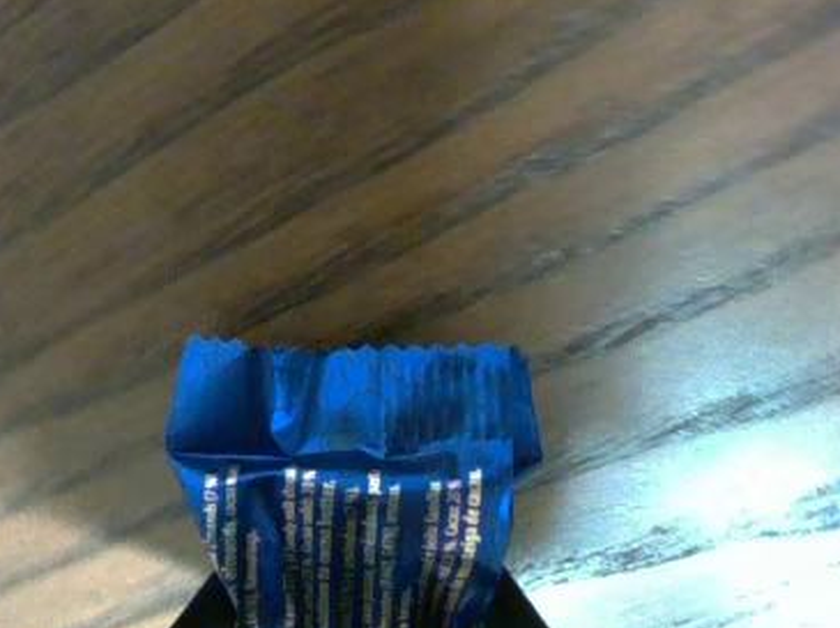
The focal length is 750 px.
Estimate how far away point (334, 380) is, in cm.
7.3
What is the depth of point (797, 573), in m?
0.09
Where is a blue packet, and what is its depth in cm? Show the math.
Location: (350, 454)
Endpoints: (206, 541), (505, 546)
Apparent size = sqrt((505 - 206)^2 + (546 - 541)^2) = 299 px
Actual size ≈ 2.9 cm
Distance from the camera = focal length * actual size / apparent size = 750 * 2.9 / 299 = 7.3 cm
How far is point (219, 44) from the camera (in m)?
0.07
